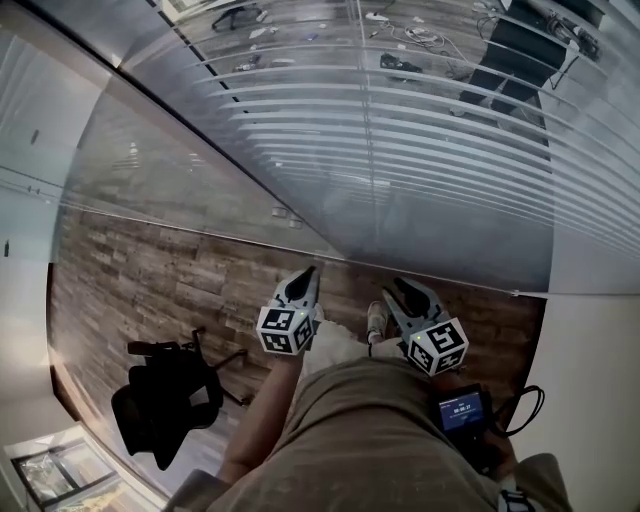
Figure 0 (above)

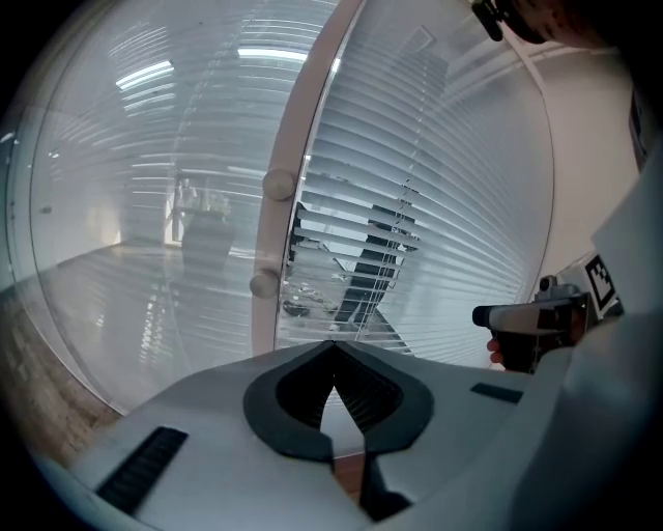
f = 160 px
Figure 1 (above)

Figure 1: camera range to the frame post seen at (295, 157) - 14.3 cm
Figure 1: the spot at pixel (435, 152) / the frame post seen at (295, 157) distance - 23.2 cm
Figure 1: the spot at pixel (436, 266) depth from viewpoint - 26.3 cm
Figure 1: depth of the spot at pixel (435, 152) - 20.1 cm
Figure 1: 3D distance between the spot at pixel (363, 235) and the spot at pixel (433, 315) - 24.7 cm
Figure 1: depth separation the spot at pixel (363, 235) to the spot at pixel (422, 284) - 4.5 cm
